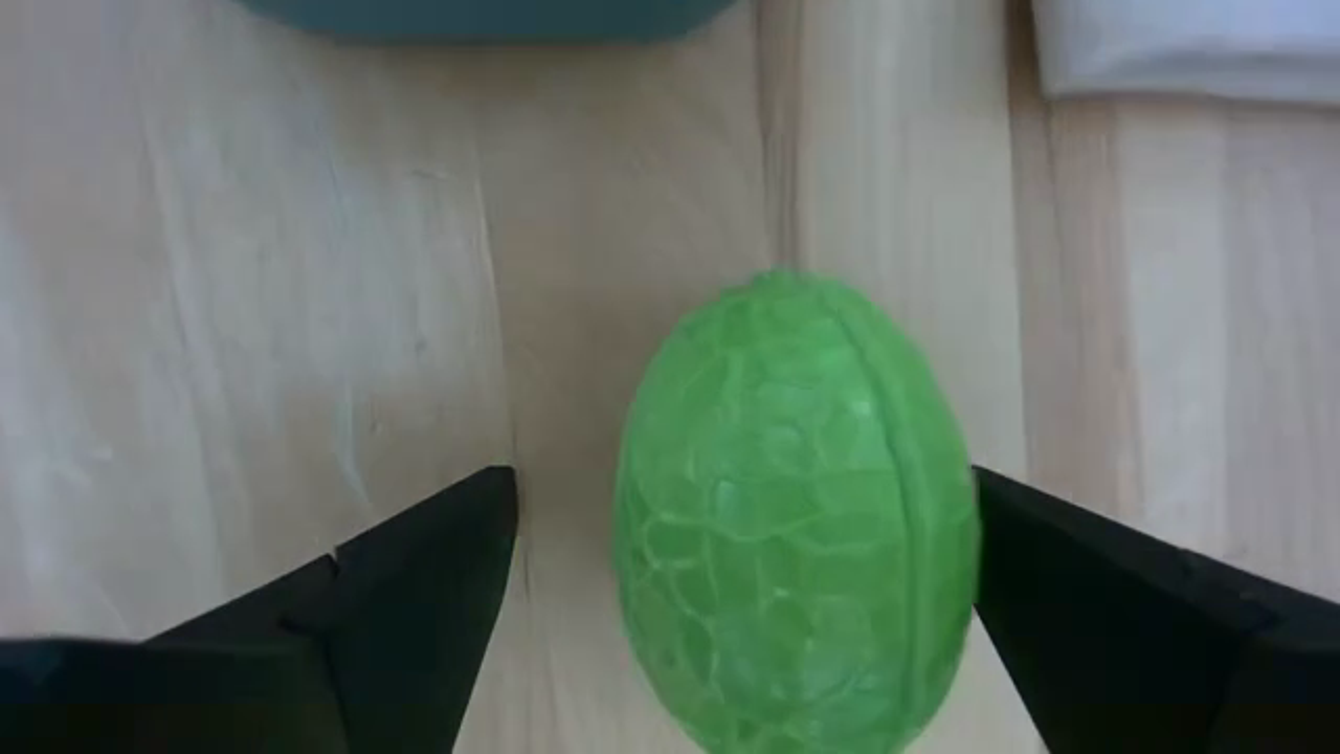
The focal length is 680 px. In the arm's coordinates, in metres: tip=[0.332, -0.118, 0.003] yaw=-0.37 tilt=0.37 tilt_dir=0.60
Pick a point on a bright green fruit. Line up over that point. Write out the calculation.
Bright green fruit: pixel (796, 547)
Going straight down, the gripper lands at: (738, 501)
Gap right in the picture ≈ -0.003 m
Gap up in the picture ≈ 0.002 m
Picture right, in the arm's axes = (cos(yaw), sin(yaw)) = (cos(-0.37), sin(-0.37)) = (0.932, -0.362)
Picture up, in the arm's axes = (-sin(yaw), cos(yaw)) = (0.362, 0.932)
Move = gap right · picture right + gap up · picture up = -0.003 · (0.932, -0.362) + 0.002 · (0.362, 0.932) = (-0.002, 0.003) m
New position = tip + move = (0.332, -0.118) + (-0.002, 0.003) = (0.330, -0.115) m
Distance to move = √((-0.002)² + 0.003²) = 0.004 m
Lined up to begin with (within 0.02 m)? 0.004 < 0.02, so yes
